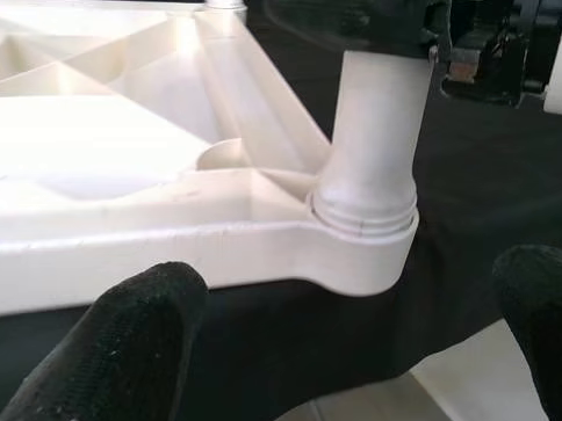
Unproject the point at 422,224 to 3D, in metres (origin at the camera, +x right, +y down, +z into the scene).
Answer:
(0.089, 0.009, 0.294)

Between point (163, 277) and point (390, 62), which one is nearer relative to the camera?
point (163, 277)

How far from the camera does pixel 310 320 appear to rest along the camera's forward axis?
26.3 cm

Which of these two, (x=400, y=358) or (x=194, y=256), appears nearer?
(x=194, y=256)

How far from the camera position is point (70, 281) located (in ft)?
0.73

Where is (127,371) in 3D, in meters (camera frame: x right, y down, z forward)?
(-0.021, 0.022, 0.066)

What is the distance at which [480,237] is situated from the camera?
0.971ft

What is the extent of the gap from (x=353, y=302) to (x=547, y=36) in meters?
0.17

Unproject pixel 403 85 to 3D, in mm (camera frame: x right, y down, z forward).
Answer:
(51, -52, 195)

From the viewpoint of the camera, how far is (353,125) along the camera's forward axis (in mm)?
223

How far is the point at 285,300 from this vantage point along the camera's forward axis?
0.821ft

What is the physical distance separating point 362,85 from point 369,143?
0.104ft

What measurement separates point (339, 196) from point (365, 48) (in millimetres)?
86

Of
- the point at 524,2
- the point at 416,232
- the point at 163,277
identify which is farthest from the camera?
the point at 416,232

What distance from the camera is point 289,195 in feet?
0.82

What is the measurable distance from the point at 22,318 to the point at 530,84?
229 mm

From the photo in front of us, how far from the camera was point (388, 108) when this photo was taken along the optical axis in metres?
0.21

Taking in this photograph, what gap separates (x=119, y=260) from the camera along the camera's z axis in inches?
8.78

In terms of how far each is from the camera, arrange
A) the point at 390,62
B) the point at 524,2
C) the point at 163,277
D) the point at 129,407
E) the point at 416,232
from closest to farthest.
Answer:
the point at 129,407 < the point at 163,277 < the point at 524,2 < the point at 390,62 < the point at 416,232

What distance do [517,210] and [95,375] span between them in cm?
31.9

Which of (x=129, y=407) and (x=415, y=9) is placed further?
(x=415, y=9)

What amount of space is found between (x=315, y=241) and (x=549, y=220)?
7.57 inches

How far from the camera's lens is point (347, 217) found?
9.65 inches
